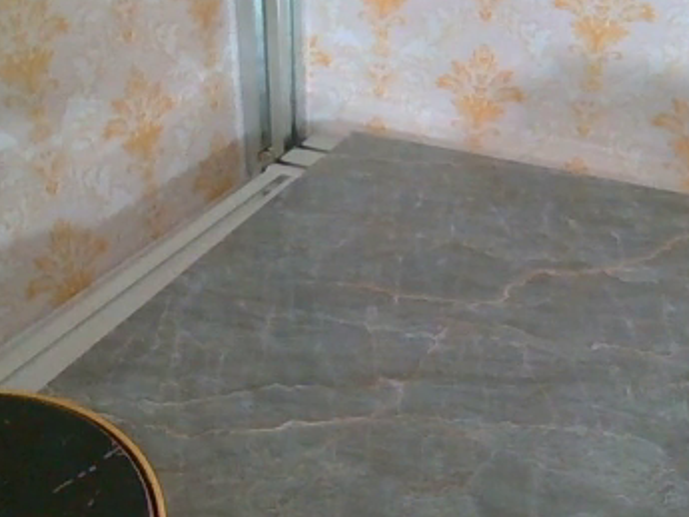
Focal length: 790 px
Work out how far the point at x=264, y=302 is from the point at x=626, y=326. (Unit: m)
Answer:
~0.162 meters
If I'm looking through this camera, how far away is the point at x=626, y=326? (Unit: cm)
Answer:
~33.9 centimeters
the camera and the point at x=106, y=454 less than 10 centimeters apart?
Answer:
no
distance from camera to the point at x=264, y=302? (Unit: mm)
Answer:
~358 millimeters
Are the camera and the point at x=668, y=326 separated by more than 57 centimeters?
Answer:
no
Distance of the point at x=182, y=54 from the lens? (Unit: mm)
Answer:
~490 millimeters
